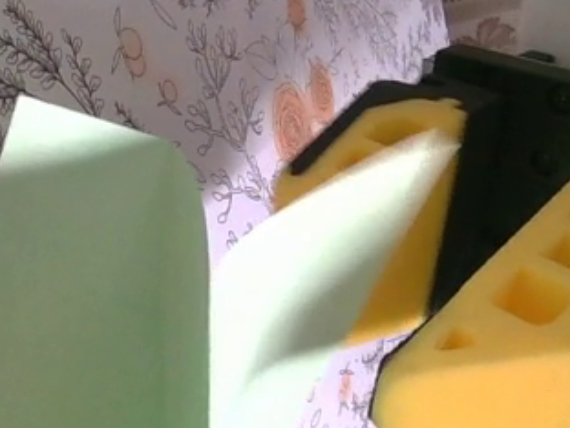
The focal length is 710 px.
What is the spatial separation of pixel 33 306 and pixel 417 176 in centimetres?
8.1

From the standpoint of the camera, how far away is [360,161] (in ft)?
0.502

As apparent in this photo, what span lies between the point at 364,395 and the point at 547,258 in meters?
0.222

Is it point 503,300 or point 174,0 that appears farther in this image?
point 174,0

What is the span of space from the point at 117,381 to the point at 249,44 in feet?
0.514

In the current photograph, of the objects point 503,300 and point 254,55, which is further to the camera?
point 254,55

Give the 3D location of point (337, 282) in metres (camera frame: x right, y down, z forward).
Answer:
(0.009, 0.013, 0.135)

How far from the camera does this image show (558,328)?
11.7 centimetres

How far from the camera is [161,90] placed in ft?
0.676

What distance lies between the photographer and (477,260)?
193 mm

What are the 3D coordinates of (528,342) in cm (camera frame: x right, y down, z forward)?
(3.8, 2.0, 11.6)

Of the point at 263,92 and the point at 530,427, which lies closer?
the point at 530,427

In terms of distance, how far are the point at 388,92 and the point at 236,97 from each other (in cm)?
8.8

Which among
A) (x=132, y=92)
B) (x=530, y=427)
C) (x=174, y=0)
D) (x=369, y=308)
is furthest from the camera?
(x=174, y=0)

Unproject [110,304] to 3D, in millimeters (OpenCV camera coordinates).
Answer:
(-36, 19, 143)

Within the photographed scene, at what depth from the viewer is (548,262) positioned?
0.126 meters

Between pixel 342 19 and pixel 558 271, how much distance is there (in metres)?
0.261

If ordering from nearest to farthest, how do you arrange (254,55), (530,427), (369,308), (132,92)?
(530,427), (369,308), (132,92), (254,55)

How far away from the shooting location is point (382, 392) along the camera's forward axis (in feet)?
0.384

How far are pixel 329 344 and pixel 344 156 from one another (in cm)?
4.1

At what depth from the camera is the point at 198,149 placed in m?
0.221

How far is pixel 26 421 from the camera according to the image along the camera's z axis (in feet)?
0.424

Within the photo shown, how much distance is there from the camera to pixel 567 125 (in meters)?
0.164
